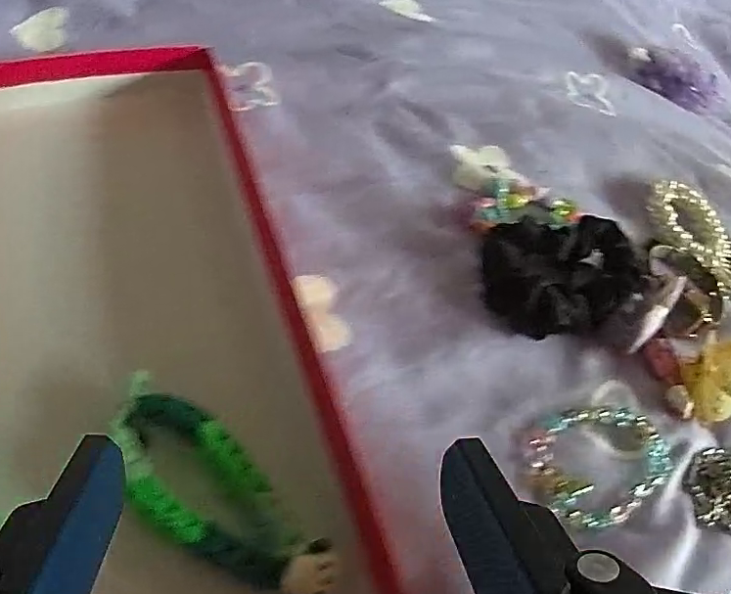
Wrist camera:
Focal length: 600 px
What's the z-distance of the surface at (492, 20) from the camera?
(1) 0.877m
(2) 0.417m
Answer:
2
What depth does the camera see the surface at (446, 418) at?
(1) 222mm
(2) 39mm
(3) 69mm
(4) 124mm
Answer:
1
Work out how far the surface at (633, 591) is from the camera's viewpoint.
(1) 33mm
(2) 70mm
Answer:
2
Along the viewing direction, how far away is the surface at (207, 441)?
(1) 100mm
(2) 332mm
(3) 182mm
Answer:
3
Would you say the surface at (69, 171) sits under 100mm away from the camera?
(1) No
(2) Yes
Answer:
1
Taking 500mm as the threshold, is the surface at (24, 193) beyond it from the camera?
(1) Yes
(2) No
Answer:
2
